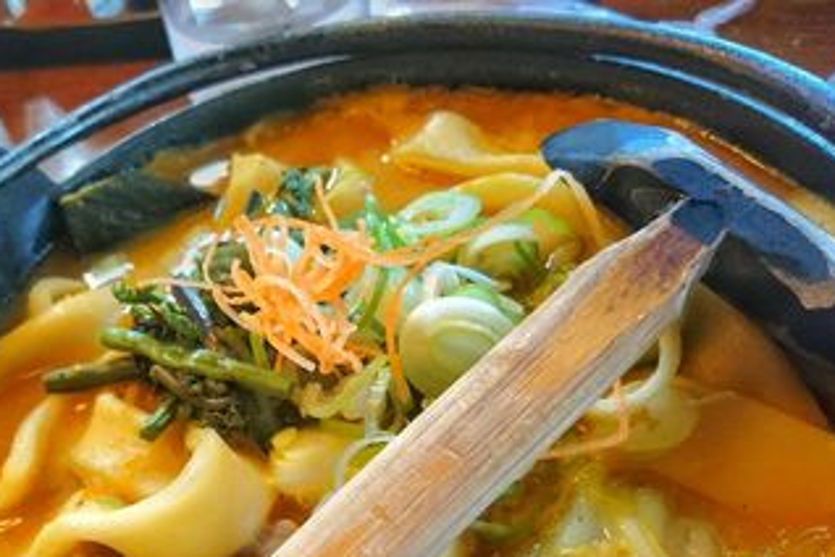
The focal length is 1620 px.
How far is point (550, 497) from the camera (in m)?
0.300
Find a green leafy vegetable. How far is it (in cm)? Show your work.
Position in the image: (198, 361)
Edge pixels: (103, 334), (290, 387)
Size in the image = √((290 − 103)² + (387 − 334)²) = 194 px
Real size ≈ 3.9 cm
Distance from the camera = focal length × real size ÷ size in the image = 1620 × 3.9 ÷ 194 = 32.6 cm
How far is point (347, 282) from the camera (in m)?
0.322
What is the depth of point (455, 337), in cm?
30.7
